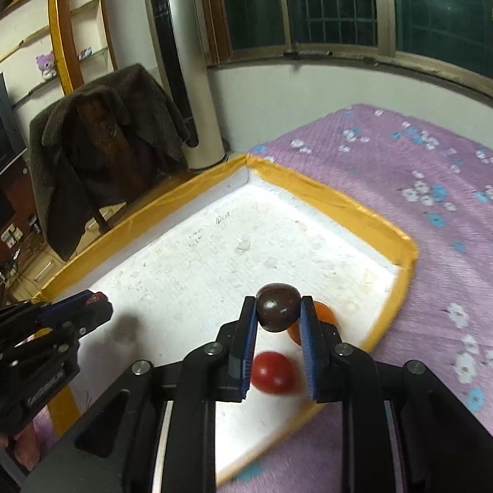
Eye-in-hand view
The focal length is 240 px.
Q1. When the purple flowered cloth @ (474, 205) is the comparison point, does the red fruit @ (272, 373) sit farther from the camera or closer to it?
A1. closer

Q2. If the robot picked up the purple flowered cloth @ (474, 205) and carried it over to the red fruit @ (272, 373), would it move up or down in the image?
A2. down

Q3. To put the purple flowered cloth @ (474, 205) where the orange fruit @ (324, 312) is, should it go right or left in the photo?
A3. left

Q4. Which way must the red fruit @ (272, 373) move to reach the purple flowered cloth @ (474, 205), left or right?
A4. right

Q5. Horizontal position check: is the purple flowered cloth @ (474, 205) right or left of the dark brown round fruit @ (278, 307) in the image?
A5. right

